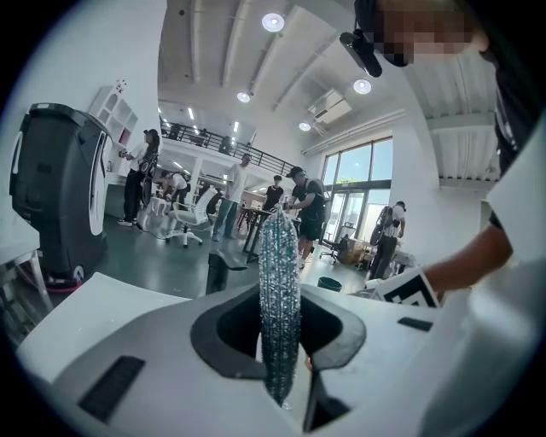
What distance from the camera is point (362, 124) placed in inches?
117.05

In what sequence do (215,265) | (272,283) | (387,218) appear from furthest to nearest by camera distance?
(387,218) > (215,265) > (272,283)

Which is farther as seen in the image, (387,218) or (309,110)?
(309,110)

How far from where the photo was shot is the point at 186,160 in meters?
4.066

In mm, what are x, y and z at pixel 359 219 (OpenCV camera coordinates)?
(2639, 52, 3557)

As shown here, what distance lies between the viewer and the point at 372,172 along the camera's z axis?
333.8cm

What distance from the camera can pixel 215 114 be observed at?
13.313ft

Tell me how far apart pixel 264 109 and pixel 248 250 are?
18.286 ft

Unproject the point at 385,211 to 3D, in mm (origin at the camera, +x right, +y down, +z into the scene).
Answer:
(2243, -140, 2123)

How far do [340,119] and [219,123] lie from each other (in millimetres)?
4692

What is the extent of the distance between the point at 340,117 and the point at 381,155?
1954mm

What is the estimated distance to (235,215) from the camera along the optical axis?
2.531 meters

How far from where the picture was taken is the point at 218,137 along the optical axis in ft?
14.655

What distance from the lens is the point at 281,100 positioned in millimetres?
3840

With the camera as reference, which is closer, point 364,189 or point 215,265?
point 215,265

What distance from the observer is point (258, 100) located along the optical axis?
412.4 cm

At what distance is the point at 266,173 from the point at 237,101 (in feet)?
10.798

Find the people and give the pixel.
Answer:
(240, 192)
